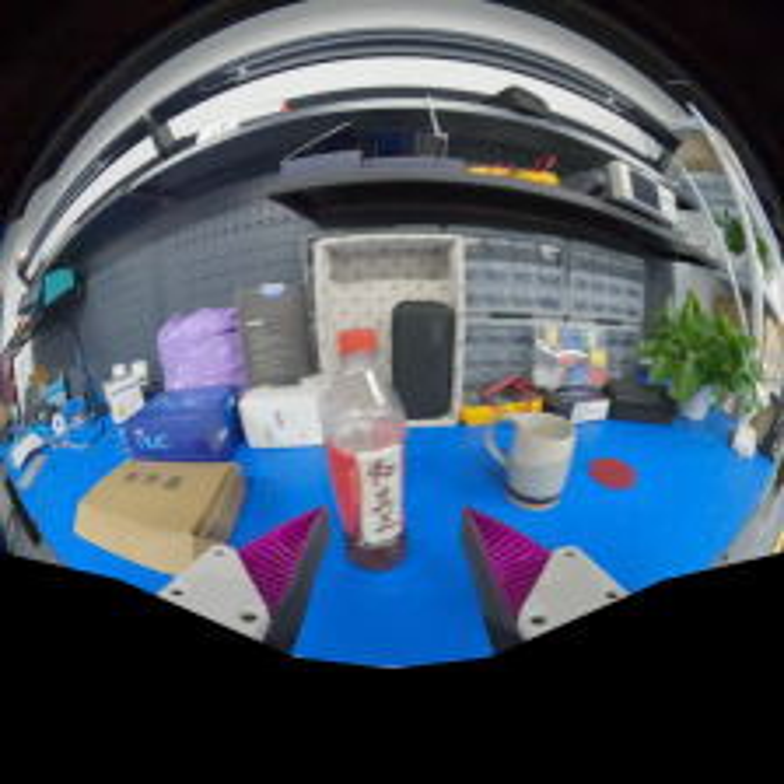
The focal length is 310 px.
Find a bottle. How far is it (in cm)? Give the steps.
Location: (365, 449)
Opposite edges: (327, 449), (404, 449)
Span in the image = 404 - 327 = 77 px
Physical span ~ 5.8 cm
Distance from the camera = focal length * physical span / span in the image = 310 * 5.8 / 77 = 23.4 cm
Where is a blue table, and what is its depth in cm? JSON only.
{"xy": [421, 596], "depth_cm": 23.7}
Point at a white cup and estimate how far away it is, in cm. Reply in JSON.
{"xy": [537, 456], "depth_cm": 31.3}
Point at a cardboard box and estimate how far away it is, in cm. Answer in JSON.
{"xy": [159, 512], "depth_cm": 23.5}
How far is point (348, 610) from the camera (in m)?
0.222
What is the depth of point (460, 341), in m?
0.518
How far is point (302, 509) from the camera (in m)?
0.365
